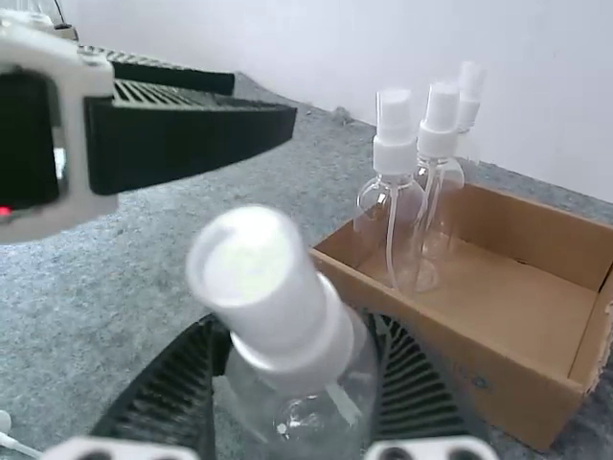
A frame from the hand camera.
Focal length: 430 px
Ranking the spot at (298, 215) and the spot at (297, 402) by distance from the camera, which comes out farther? spot at (298, 215)
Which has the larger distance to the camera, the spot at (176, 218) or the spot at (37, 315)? spot at (176, 218)
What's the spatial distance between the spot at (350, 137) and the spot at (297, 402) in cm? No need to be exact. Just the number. 45
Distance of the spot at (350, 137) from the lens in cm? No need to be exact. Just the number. 52
